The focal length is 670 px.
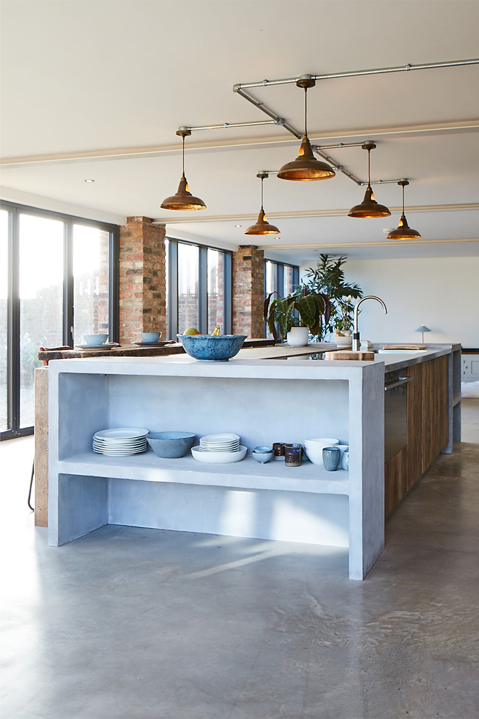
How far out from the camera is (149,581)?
268 cm

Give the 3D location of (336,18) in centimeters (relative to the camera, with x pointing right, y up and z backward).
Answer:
(44, 156, -306)

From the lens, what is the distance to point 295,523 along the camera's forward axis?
10.5ft

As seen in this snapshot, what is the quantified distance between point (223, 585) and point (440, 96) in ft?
10.2

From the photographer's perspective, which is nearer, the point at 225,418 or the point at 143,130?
the point at 225,418

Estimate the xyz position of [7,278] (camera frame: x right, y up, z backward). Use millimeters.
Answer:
(-2336, 818, -6738)

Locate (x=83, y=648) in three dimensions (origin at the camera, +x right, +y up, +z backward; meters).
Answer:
(-0.49, -0.90, -2.08)

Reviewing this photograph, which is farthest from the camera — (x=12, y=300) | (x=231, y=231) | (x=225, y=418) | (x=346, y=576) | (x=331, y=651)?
(x=231, y=231)

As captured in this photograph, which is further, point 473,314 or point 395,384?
point 473,314

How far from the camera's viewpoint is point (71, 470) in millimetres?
3074

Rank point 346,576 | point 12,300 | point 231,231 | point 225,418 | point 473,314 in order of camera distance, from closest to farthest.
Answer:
point 346,576
point 225,418
point 12,300
point 231,231
point 473,314

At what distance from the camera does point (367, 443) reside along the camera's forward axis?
2787 mm

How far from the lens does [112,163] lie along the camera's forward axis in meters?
5.75

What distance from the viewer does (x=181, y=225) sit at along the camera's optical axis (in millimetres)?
9211

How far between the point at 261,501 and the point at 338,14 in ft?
7.47

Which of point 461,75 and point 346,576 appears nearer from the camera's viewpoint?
point 346,576

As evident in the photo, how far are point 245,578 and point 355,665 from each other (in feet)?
2.58

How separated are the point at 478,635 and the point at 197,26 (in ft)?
9.29

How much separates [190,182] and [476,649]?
17.6 ft

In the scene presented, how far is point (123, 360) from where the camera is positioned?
3.21 m

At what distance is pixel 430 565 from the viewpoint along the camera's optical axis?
2881 mm

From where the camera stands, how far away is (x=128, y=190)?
6.89 metres

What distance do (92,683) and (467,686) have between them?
41.2 inches
